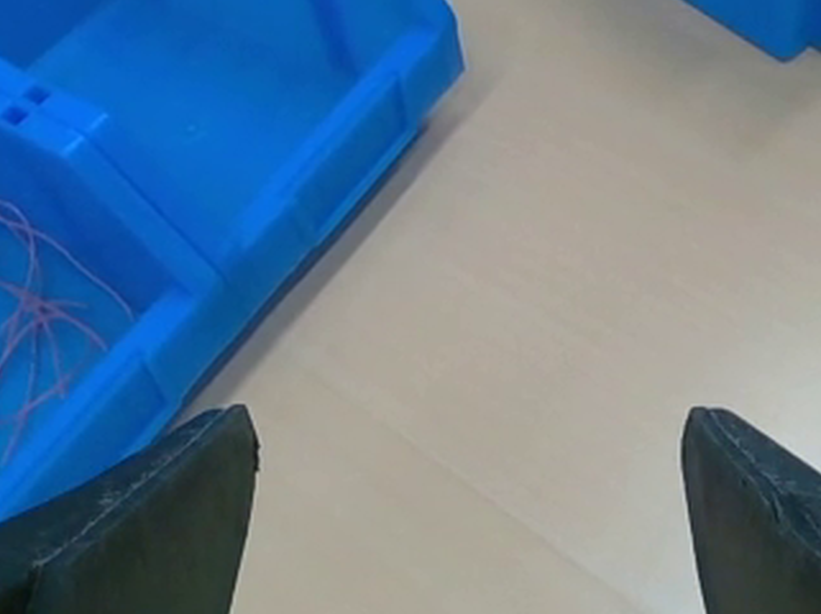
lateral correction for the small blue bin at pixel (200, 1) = Left
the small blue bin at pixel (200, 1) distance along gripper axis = 36.3 cm
